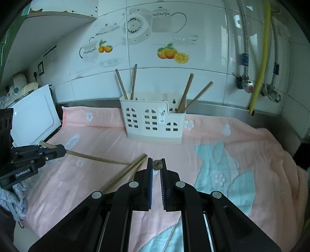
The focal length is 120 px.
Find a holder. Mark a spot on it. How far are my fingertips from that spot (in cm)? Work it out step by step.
Where the fingertips would meet: pixel (155, 164), depth ≈ 12.9 cm
Holder: pixel (153, 120), depth ≈ 34.4 cm
Ahead = object depth - fingertip depth = 34.4 - 12.9 = 21.5 cm
Right of the fingertips ≈ -0.5 cm
Down from the fingertips ≈ -6.9 cm
Distance = √(ahead² + right² + down²) = √(21.5² + (-0.5)² + (-6.9)²) = 22.6 cm
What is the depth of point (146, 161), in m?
0.323
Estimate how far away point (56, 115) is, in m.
0.465
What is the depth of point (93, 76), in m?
0.406
